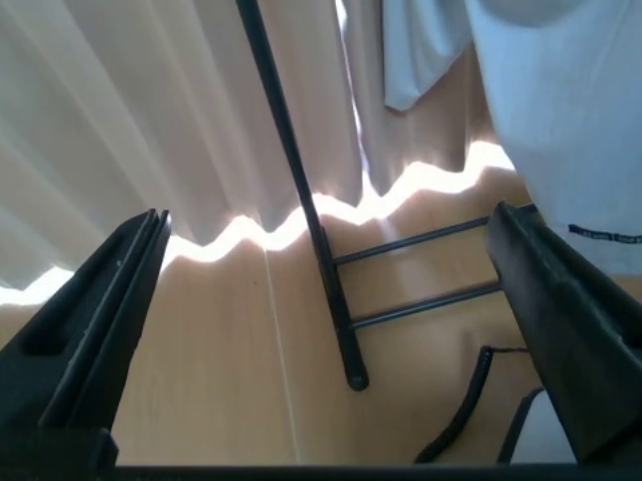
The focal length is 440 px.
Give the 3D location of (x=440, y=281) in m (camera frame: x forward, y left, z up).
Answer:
(0.882, -0.239, -0.081)

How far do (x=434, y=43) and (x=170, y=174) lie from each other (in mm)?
501

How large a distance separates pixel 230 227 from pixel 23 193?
41.7cm

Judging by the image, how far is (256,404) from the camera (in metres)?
0.80

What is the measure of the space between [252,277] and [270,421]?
0.30 metres

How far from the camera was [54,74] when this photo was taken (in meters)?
0.62

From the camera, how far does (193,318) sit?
3.005 ft

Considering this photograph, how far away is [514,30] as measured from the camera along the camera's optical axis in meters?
0.51

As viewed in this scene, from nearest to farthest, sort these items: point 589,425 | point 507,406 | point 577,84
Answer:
point 589,425
point 577,84
point 507,406

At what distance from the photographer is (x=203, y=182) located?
0.84m

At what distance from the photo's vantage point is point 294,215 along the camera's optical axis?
97.4cm

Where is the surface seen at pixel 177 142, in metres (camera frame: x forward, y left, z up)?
(0.755, 0.253, 0.174)

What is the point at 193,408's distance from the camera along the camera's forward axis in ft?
2.66

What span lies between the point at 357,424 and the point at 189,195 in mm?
532

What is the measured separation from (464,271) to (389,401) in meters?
0.30

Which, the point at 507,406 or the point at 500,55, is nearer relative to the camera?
the point at 500,55

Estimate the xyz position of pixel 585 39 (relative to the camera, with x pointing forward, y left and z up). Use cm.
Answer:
(45.3, -26.8, 20.4)

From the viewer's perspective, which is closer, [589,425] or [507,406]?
[589,425]

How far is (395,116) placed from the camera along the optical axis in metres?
0.89

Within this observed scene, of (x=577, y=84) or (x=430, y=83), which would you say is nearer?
(x=577, y=84)

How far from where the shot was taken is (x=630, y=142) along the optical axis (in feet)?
1.54

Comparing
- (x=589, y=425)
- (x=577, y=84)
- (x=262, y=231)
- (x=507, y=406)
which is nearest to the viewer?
(x=589, y=425)

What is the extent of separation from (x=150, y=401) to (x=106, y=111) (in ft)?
1.79
